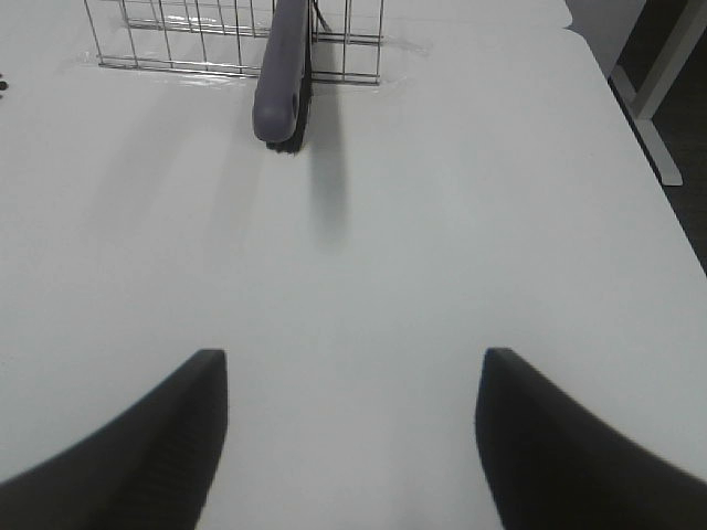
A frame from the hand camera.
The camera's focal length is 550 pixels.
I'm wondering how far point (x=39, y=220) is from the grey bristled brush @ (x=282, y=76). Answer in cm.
Straight line: 23.7 cm.
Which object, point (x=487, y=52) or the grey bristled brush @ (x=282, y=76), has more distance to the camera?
Point (x=487, y=52), by depth.
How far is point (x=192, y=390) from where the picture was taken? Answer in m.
0.096 m or so.
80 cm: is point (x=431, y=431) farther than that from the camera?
no
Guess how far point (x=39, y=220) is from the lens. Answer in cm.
Looks like 45.1 cm.
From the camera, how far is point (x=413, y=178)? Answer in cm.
Around 51.3 cm.
